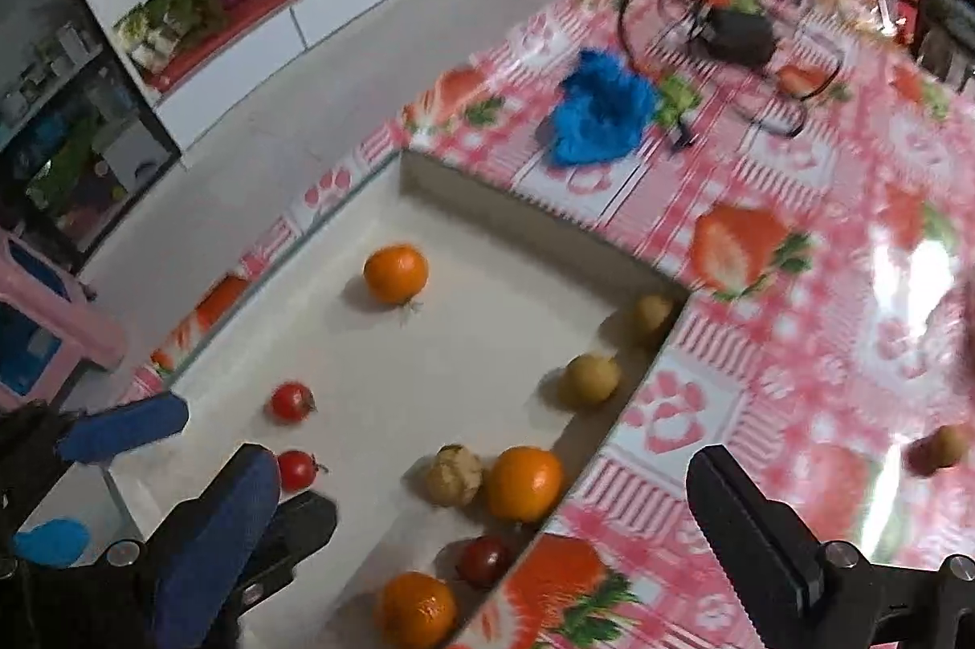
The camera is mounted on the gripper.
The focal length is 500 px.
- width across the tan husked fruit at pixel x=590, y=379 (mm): 26
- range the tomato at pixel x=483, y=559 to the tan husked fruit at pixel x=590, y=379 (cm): 9.7
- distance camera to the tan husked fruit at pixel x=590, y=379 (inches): 9.0
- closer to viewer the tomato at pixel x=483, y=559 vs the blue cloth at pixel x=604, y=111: tomato
